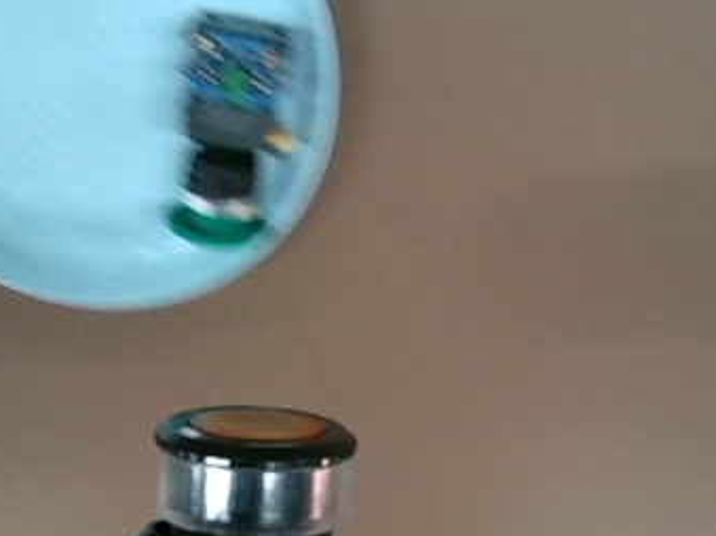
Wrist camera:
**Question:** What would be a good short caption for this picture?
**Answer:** Small electronic-looking part on a pale blue dish

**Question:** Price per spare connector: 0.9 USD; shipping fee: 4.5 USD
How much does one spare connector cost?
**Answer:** 0.9 USD

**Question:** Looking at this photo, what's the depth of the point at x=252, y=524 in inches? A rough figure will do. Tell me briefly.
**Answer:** Around 5 in.

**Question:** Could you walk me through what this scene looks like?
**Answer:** A pale blue, round plate or dish sits at the upper left on a plain brownish surface, holding a blurry electronic-looking part in blue, black and green. Near the bottom is a shiny metallic cylinder with a black rim and an orange-brown top. The rest of the surface is empty.

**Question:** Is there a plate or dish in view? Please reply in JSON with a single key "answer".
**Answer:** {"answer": "yes"}

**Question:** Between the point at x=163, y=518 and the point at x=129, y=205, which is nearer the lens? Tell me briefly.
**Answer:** The point at x=163, y=518 is closer.

